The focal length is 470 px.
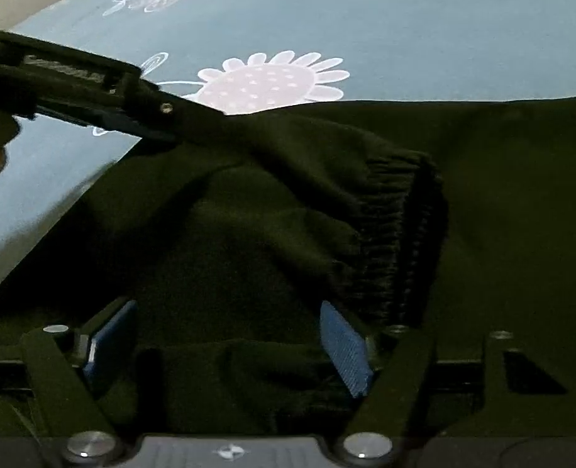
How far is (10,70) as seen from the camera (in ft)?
0.50

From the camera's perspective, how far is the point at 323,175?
0.653 feet

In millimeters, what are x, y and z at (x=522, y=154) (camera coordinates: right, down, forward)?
(116, -37, 207)

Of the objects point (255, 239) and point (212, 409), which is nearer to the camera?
point (212, 409)

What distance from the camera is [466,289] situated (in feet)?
0.56

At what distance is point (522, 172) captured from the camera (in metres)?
0.20

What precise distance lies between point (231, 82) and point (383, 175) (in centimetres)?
22.9

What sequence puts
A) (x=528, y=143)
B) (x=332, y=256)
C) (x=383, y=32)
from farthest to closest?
(x=383, y=32) → (x=528, y=143) → (x=332, y=256)

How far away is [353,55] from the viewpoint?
34.9 cm

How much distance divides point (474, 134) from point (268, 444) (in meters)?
0.21

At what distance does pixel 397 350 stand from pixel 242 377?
7.5 centimetres

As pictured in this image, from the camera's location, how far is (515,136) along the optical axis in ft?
0.71

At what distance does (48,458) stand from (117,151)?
314mm

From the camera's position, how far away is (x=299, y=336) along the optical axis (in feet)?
0.53

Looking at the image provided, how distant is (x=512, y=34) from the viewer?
0.31 meters

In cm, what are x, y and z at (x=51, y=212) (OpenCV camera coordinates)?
(-16.5, -1.3, 30.0)

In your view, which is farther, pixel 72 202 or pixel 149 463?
pixel 72 202

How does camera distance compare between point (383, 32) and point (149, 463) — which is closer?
point (149, 463)

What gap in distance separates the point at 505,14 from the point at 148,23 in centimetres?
46.3

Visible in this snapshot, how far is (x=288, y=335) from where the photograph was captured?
0.16 m

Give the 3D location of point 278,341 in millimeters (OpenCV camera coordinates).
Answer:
(-3, 37, 159)

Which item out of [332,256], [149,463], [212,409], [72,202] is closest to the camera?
[149,463]

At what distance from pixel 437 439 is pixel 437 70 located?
0.29 metres
